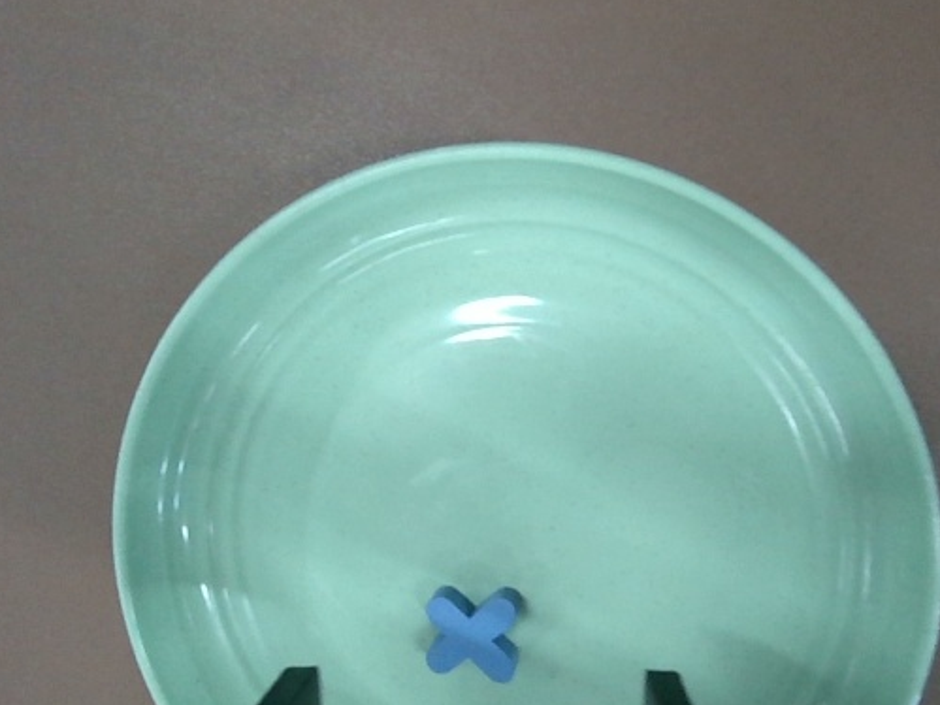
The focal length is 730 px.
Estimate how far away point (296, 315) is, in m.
0.181
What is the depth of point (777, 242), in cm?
15.1
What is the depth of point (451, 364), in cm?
18.8
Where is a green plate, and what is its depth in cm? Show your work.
Position in the image: (539, 370)
Edge pixels: (142, 665), (892, 368)
Span in the image = √((892 − 142)² + (665 − 368)²) = 807 px
Actual span ≈ 19.5 cm
Distance from the camera = focal length × actual span ÷ span in the image = 730 × 19.5 ÷ 807 = 17.6 cm
